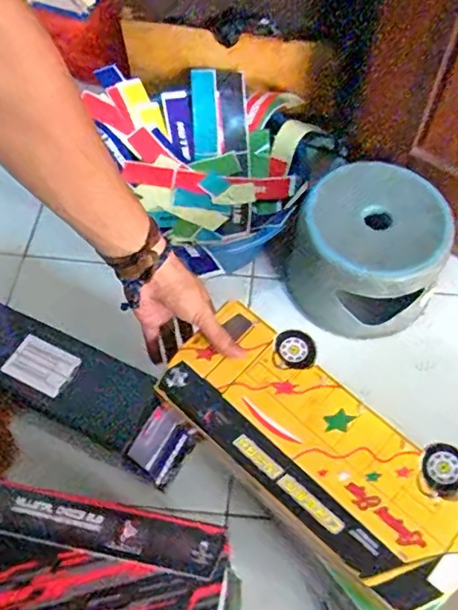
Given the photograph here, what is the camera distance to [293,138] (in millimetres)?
936

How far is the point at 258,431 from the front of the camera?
55.0 centimetres

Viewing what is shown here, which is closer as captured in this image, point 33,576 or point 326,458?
point 33,576

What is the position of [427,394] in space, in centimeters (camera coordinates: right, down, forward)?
(31.5, 14.3, 84.8)

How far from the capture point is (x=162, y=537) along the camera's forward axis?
1.615 ft

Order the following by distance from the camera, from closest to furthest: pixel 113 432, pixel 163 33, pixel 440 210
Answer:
pixel 113 432, pixel 440 210, pixel 163 33

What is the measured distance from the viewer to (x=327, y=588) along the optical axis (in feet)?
2.253

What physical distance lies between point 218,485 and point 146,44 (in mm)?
723

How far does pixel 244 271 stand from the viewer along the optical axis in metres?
0.945

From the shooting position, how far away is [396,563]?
0.491m

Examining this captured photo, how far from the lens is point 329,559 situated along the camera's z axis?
0.518m

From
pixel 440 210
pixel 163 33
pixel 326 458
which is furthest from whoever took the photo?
pixel 163 33

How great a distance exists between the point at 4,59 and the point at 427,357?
735 mm

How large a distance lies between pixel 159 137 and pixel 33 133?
61.0cm

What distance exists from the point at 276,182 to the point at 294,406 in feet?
1.576

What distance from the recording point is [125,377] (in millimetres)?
680

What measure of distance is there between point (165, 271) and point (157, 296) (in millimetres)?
29

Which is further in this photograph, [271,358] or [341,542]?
[271,358]

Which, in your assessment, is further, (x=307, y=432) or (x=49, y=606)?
(x=307, y=432)

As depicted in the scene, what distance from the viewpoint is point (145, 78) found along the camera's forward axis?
0.970 meters

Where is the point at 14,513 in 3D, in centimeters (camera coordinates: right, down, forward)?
(-19.3, 18.9, 50.3)

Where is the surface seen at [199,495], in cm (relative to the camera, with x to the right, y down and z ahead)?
(-3.9, 26.1, 74.8)

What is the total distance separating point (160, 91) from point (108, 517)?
723 mm
